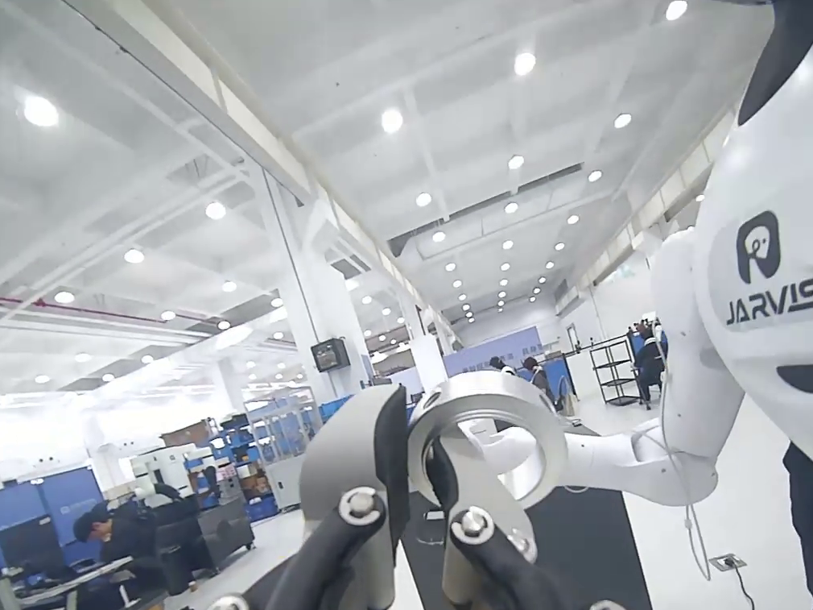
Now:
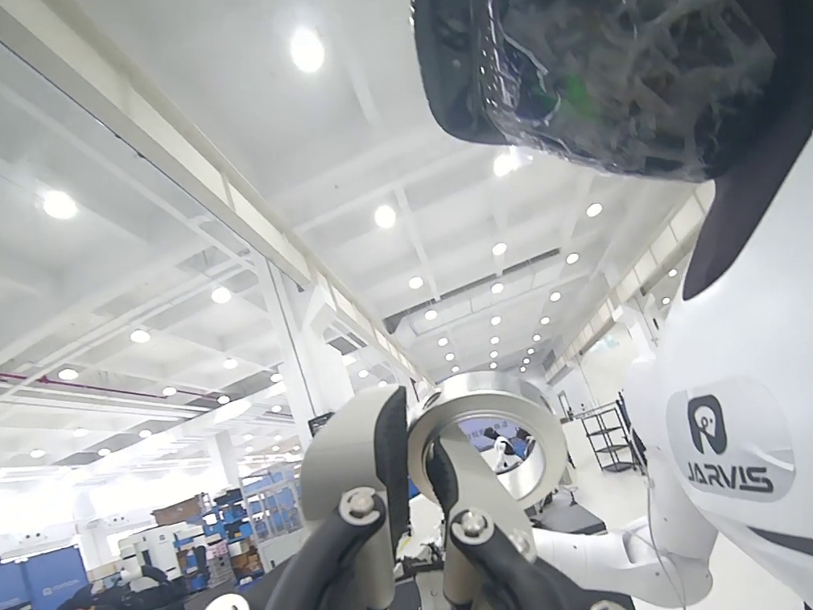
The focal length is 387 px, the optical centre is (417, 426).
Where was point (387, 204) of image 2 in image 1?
[394, 106]
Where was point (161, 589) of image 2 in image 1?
[175, 505]
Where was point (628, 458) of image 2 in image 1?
[634, 392]
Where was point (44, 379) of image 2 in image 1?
[41, 302]
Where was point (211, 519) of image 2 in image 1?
[218, 443]
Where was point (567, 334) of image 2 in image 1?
[581, 261]
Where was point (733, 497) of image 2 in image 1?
[778, 325]
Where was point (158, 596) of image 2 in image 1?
[172, 512]
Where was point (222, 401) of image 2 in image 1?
[223, 327]
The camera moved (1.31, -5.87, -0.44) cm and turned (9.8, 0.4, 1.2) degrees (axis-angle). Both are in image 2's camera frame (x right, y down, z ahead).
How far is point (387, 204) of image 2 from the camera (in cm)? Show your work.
In image 1: (394, 106)
Lens distortion: too large to triangulate
Depth ≈ 430.0 cm
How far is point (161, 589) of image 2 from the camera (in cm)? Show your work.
In image 1: (175, 505)
Lens distortion: too large to triangulate
Depth ≈ 364.4 cm
